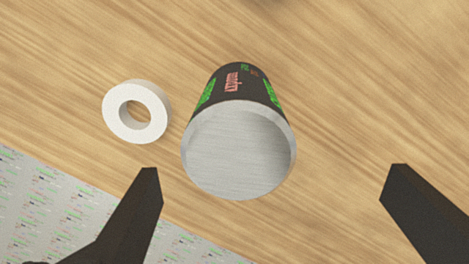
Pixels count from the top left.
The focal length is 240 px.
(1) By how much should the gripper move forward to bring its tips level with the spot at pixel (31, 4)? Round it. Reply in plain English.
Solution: The spot at pixel (31, 4) lies ahead of the gripper tips, along the gripper axis, by 0.15 m.
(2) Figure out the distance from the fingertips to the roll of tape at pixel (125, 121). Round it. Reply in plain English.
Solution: The distance from the fingertips to the roll of tape is 0.19 m.
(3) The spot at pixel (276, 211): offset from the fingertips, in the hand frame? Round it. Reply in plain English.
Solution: To land the fingertips on the spot at pixel (276, 211), translate the gripper 0.04 m right, 0.16 m down and 0.14 m forward.
